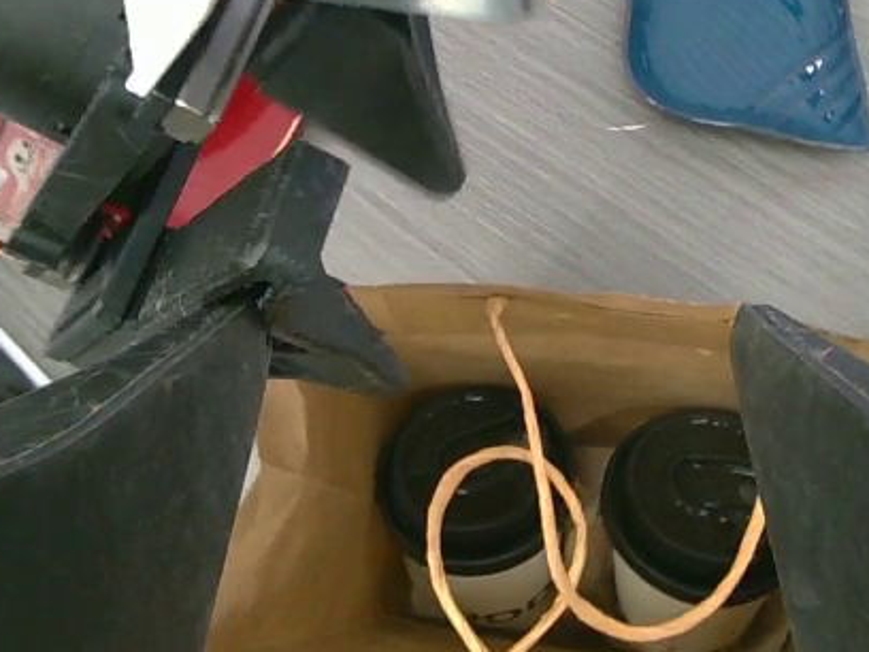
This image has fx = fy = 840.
Q1. How far do I need to slide sideways to line up with the bag at column 312, row 621 (mm)? Roughly is fine.
A1. Left by 76 millimetres.

Q2. Give me the depth of the bag at column 312, row 621. In mm, please. Roughly is fine.
A2. 317 millimetres.

